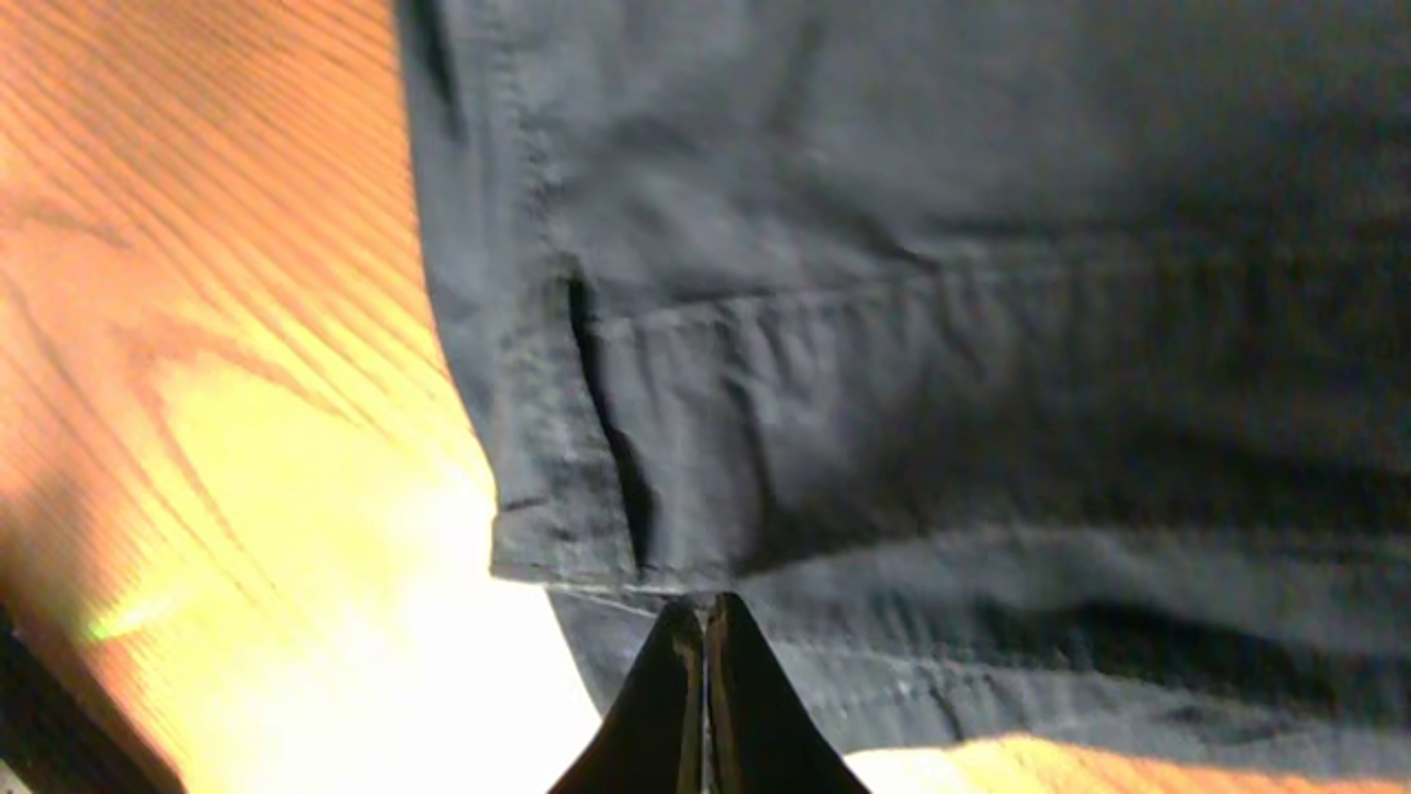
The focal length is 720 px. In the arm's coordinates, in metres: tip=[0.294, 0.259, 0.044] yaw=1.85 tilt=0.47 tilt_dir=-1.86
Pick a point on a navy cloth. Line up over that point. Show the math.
Navy cloth: at (927, 376)
Going straight down, the gripper lands at: (817, 507)
Gap right in the picture ≈ 0.021 m
Gap up in the picture ≈ 0.029 m
Picture right, in the arm's axes = (cos(yaw), sin(yaw)) = (cos(1.85), sin(1.85)) = (-0.276, 0.961)
Picture up, in the arm's axes = (-sin(yaw), cos(yaw)) = (-0.961, -0.276)
Move = gap right · picture right + gap up · picture up = 0.021 · (-0.276, 0.961) + 0.029 · (-0.961, -0.276) = (-0.034, 0.012) m
Target = tip + move = (0.294, 0.259) + (-0.034, 0.012) = (0.260, 0.271) m
Distance to move = √((-0.034)² + 0.012²) = 0.036 m
Lined up before moving (within 0.02 m)? 0.036 ≥ 0.02, so no
